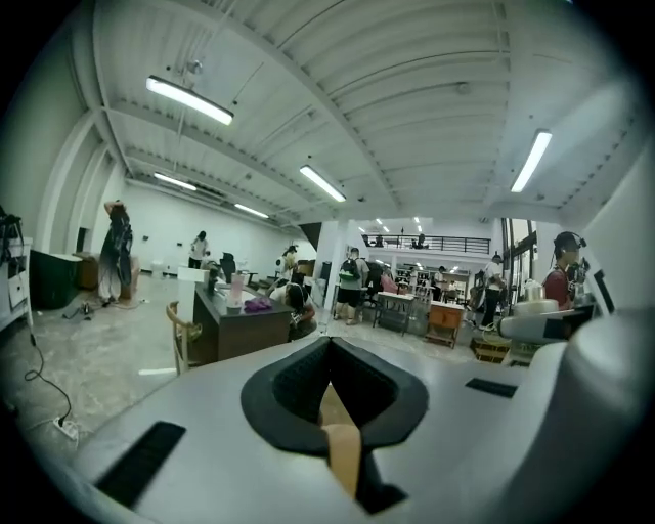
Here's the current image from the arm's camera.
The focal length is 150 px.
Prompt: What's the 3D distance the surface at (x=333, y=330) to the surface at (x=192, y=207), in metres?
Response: I'd say 5.014 metres.

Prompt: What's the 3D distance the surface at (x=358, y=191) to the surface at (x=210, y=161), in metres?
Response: I'd say 3.246 metres.

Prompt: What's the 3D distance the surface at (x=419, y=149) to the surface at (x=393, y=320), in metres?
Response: I'd say 3.155 metres.

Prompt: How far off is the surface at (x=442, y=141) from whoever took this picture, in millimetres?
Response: 1384 millimetres, roughly.

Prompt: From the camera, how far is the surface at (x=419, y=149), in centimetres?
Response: 165.5 centimetres, roughly.

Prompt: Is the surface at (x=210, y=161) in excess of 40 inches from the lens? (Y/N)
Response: Y

